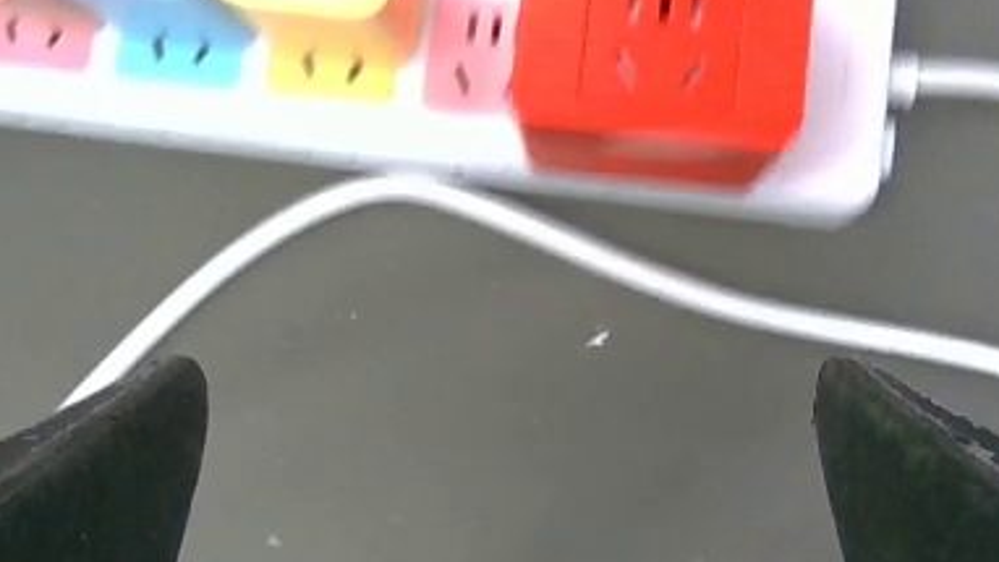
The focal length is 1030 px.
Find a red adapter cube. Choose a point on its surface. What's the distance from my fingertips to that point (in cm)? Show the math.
Where the fingertips would meet: at (507, 383), depth ≈ 14.9 cm
Red adapter cube: at (665, 32), depth ≈ 20.8 cm
Forward = object depth - fingertip depth = 20.8 - 14.9 = 5.9 cm
Right of the fingertips ≈ 3.1 cm
Down from the fingertips ≈ -6.3 cm
Straight-line distance = √(forward² + right² + down²) = √(5.9² + 3.1² + (-6.3)²) = 9.2 cm
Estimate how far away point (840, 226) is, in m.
0.287
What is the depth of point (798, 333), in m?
0.283
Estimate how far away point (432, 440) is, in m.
0.286
